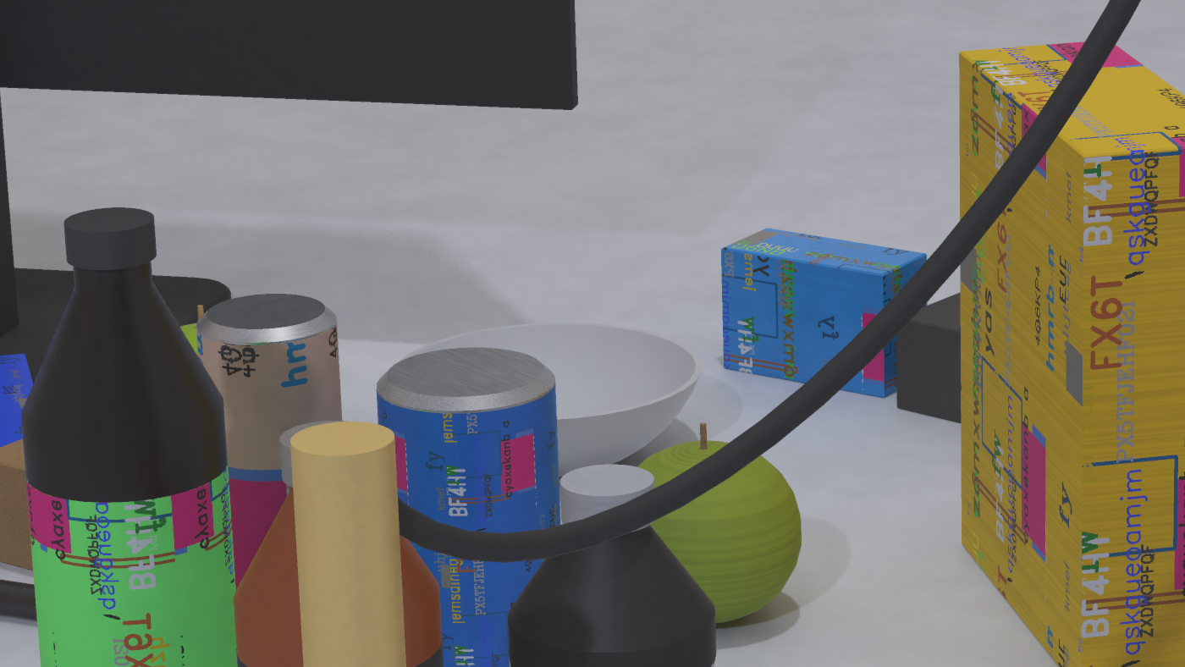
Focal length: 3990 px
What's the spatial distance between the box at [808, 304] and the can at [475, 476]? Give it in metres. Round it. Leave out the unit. 0.4
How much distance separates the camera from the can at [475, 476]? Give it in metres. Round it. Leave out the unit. 1.4
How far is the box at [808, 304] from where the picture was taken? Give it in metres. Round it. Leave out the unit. 1.8
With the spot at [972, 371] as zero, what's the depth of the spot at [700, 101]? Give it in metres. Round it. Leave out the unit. 0.7
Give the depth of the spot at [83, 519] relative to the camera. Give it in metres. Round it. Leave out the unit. 1.3
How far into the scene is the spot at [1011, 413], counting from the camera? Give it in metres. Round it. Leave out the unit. 1.5
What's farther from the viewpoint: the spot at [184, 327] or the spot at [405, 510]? spot at [184, 327]
